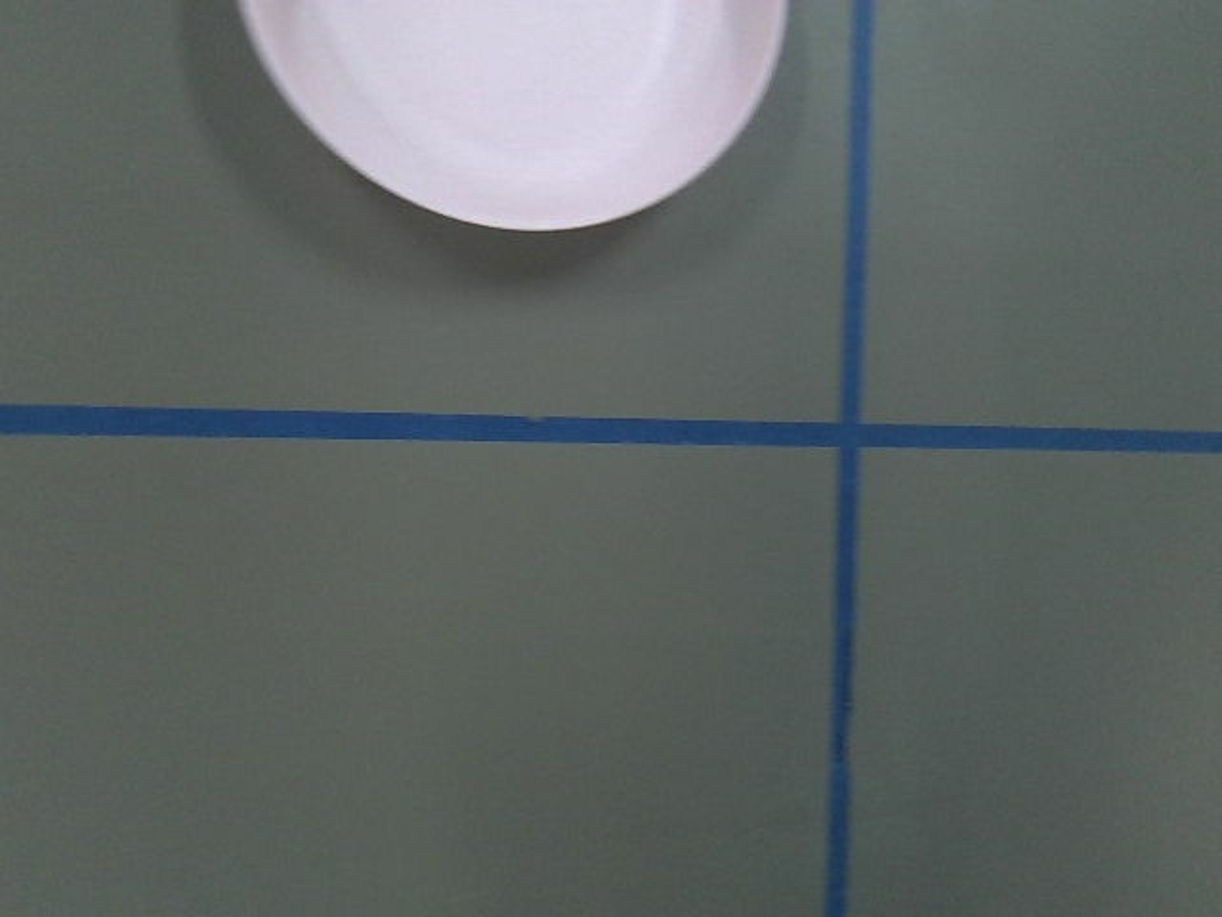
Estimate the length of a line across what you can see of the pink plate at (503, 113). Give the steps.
True size ~ 16.0 cm
Edge pixels: (300, 115), (751, 115)
Size in pixels = 751 - 300 = 451 px
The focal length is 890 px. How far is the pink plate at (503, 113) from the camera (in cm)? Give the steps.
Depth = focal length * true size / size in pixels = 890 * 16.0 / 451 = 31.6 cm
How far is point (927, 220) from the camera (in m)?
0.383
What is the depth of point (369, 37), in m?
0.325
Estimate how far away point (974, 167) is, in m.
0.389
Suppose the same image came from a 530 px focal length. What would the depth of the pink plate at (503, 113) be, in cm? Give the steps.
Depth = focal length * true size / size in pixels = 530 * 16.0 / 451 = 18.8 cm
